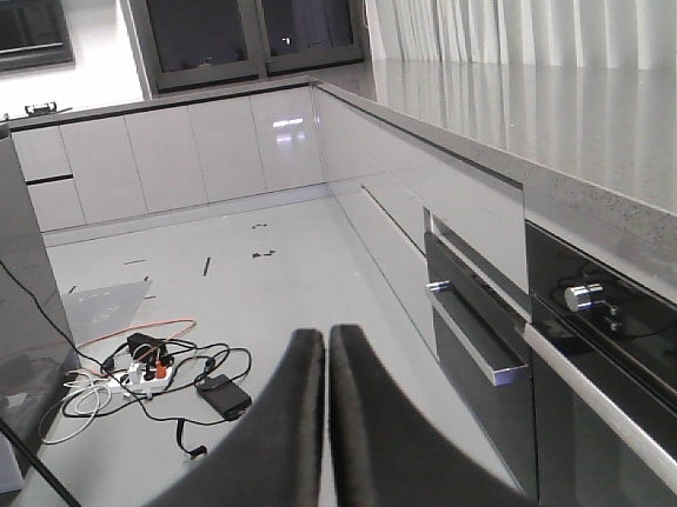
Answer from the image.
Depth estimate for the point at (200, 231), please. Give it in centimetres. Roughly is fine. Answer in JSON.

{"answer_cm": 363}

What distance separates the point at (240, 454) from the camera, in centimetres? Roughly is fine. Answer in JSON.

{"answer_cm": 7}

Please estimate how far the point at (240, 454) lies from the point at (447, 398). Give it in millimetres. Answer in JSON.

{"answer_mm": 1491}

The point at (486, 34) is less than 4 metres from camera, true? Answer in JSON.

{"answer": true}

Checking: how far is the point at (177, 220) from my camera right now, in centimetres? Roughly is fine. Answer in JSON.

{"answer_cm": 388}

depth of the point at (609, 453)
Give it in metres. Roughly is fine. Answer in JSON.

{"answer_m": 0.79}

